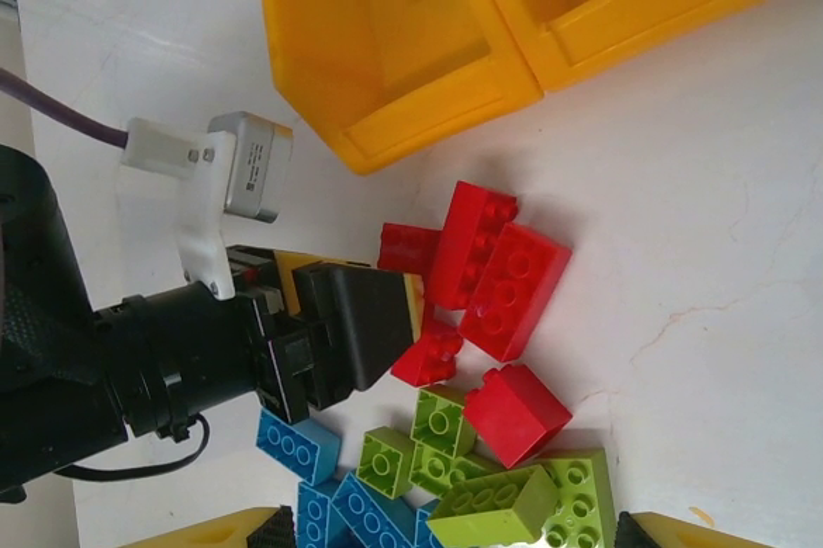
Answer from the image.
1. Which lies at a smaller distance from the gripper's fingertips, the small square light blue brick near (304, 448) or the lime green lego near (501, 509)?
The lime green lego.
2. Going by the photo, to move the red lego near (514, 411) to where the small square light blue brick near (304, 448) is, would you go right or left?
Left.
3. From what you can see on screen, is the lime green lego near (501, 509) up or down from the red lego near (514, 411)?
Down.
